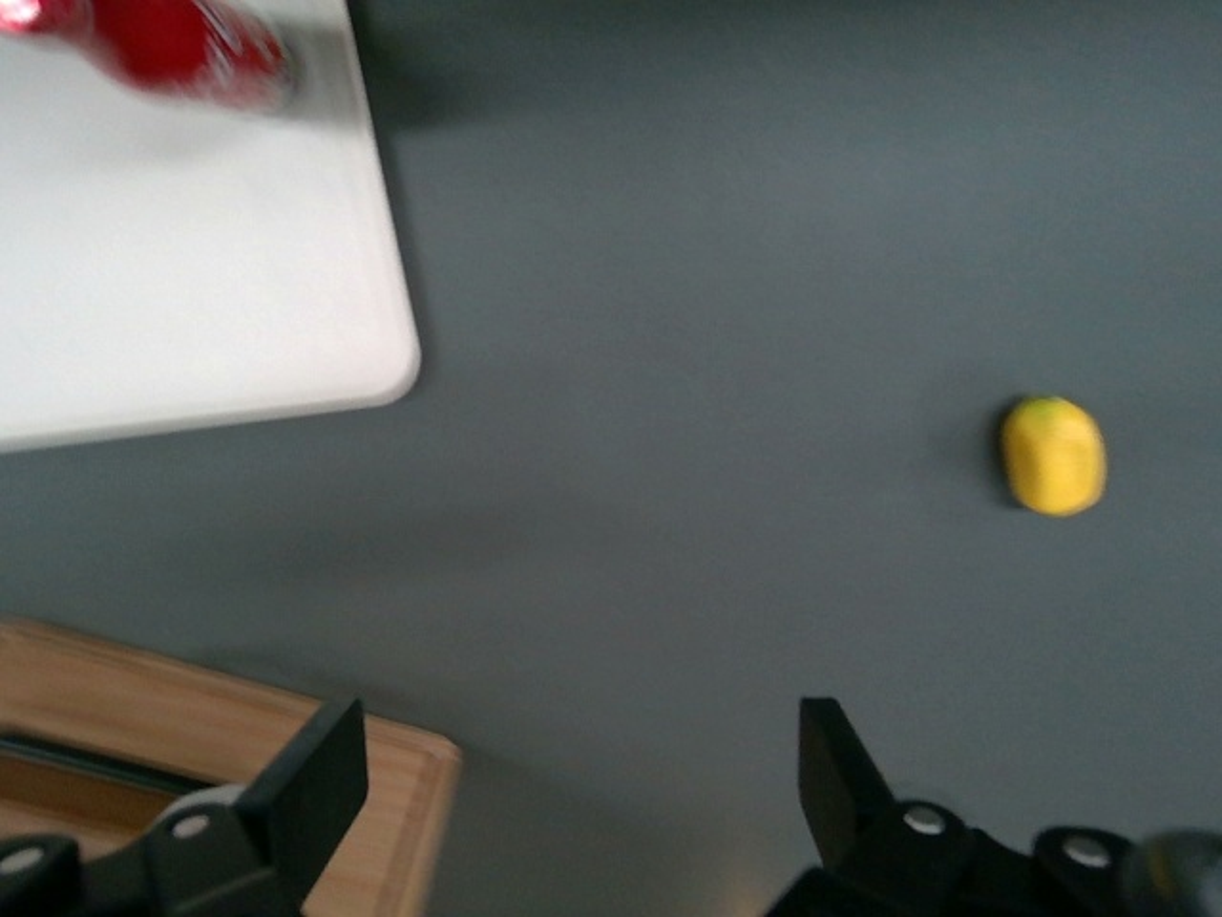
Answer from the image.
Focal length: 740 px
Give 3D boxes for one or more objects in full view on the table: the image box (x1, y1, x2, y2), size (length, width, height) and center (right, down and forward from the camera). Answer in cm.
- yellow lemon: [1002, 397, 1106, 516], [7.1, 5.0, 4.7], [28.1, -0.5, 46.8] cm

